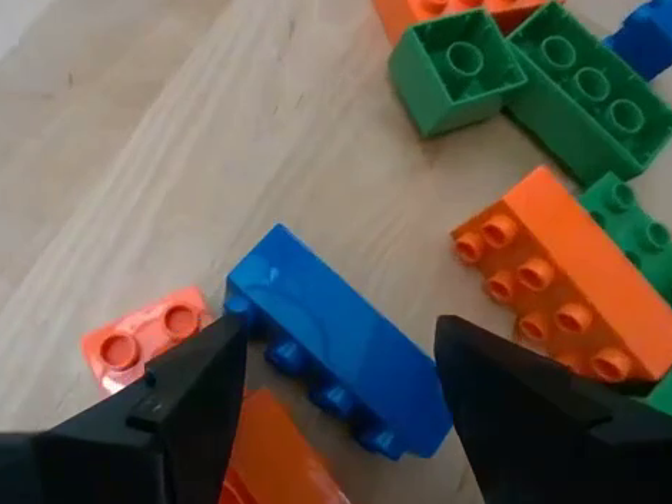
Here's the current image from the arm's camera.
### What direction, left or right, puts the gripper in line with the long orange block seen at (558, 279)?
Right, as far as I can tell.

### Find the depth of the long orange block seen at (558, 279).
Roughly 0.128 m.

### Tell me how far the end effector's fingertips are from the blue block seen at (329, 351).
Around 0.003 m, I'd say.

